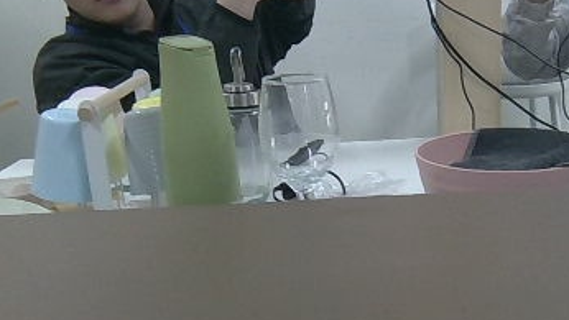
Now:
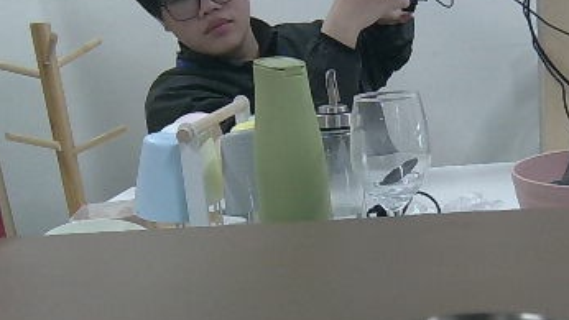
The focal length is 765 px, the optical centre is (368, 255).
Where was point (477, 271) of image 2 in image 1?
[391, 257]
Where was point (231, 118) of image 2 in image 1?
[130, 94]
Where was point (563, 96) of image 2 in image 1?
[460, 74]
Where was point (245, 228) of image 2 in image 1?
[156, 213]
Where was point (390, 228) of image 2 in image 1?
[302, 214]
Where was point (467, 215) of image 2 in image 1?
[377, 200]
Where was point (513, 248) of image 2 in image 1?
[424, 234]
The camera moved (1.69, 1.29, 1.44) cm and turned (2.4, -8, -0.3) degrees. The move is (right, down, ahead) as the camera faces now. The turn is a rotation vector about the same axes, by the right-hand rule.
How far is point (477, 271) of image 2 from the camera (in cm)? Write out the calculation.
Same point in image 1: (391, 257)
Lens distortion: small
Without the rotation = (391, 257) rotated by (-2.4, 8, 0.3) degrees = (499, 290)
Disparity in x = 499 − 477 = 22 px
Pixels from centre = 499 − 368 = 131 px
Depth = (focal length × move right − pixels from centre × move ahead) / disparity = (765 × 1.69 − 131 × 1.44) / 22 = (1292.85 − 188.64) / 22 = 1104.21 / 22 = 50.2 cm
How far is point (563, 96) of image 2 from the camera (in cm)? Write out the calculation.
Same point in image 1: (460, 74)
Lens distortion: small
Without the rotation = (460, 74) rotated by (-2.4, 8, 0.3) degrees = (570, 104)
Disparity in y = 104 − 96 = 8 px, too small to triangulate
Depth ≈ 116.8 cm
